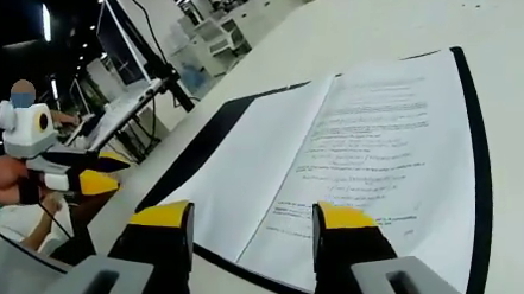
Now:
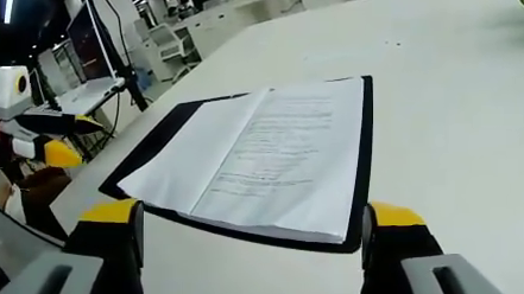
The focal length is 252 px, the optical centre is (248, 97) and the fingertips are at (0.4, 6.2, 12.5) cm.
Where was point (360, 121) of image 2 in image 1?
[464, 107]
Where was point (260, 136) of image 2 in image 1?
[332, 144]
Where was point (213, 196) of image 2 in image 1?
[270, 235]
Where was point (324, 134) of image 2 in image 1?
[422, 133]
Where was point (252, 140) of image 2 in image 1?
[321, 150]
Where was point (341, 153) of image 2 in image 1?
[452, 162]
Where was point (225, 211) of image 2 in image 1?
[287, 262]
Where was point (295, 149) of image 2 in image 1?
[384, 161]
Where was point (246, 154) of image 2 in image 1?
[314, 171]
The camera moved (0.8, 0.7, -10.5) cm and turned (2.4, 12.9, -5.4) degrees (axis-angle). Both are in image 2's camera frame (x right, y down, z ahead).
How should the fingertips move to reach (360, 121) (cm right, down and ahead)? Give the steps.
Same point in image 1: (464, 107)
Lens distortion: too large to triangulate
Depth by eye ≈ 31.8 cm
Right of the camera ≈ 15.3 cm
Down from the camera ≈ 3.2 cm
Offset = (right, down, depth) − fingertips = (15.3, 3.2, 31.8) − (0.4, 6.2, 12.5) = (14.9, -3.0, 19.3) cm
Between the fingers? no
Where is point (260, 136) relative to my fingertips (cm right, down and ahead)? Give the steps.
Same point in image 1: (332, 144)
Lens distortion: small
Corrected for the turn = (332, 144) rotated by (-2.4, -12.9, 5.4) degrees = (268, 157)
Shift in y = 157 − 136 = 21 px
Pixels from centre = 157 − 97 = 60 px
Depth = (focal length × move down − pixels from centre × move ahead) ÷ shift = (252 × 0.7 − 60 × (-10.5)) ÷ 21 = (176.4 − (-630)) ÷ 21 = 806.4 ÷ 21 = 38.4 cm
Right of the camera = (x − centre x) × depth ÷ focal length = (260 − 248) × 38.4 ÷ 252 = 1.8 cm
Down from the camera = (y − centre y) × depth ÷ focal length = (136 − 97) × 38.4 ÷ 252 = 5.9 cm
Offset = (right, down, depth) − fingertips = (1.8, 5.9, 38.4) − (0.4, 6.2, 12.5) = (1.4, -0.3, 25.9) cm
Between the fingers? no
